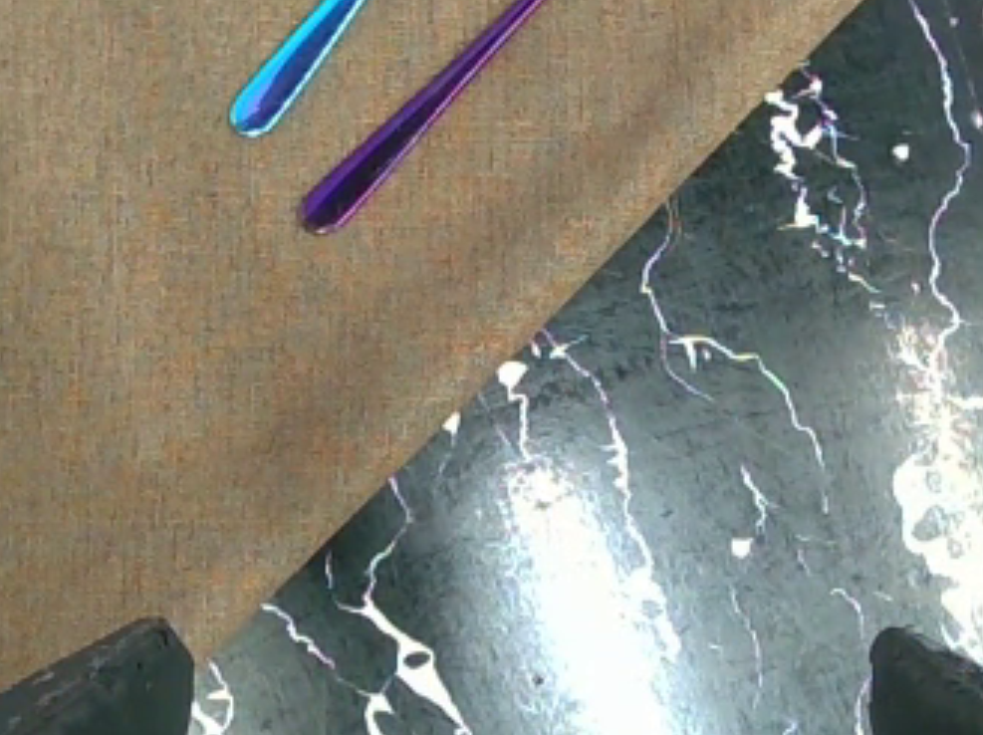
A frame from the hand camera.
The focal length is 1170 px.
Q1. how far is the purple handle at pixel 371,162 off the gripper centerline, left or right?
A: left by 1.9 inches B: right by 1.9 inches
A1. A: left by 1.9 inches

Q2. left or right of the jaws: the blue handle at pixel 297,58
A: right B: left
A2. B: left

Q3. Please report the left/right offset of the napkin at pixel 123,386 from the gripper.
A: left by 4.3 inches B: right by 4.3 inches
A3. A: left by 4.3 inches

